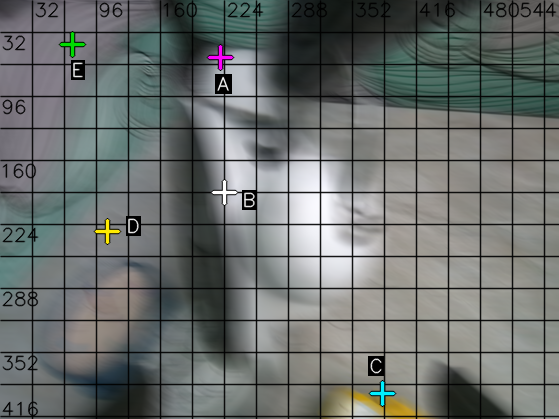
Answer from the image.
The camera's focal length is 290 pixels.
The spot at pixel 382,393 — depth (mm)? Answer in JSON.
{"value_mm": 249}
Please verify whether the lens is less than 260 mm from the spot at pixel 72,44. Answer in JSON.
{"value": false}
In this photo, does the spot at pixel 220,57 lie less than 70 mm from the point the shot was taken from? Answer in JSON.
{"value": false}
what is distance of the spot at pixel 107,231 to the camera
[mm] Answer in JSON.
{"value_mm": 452}
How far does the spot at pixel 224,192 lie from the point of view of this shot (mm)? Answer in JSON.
{"value_mm": 109}
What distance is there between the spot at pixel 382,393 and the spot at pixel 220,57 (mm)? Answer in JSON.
{"value_mm": 272}
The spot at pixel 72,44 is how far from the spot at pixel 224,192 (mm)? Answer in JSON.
{"value_mm": 525}
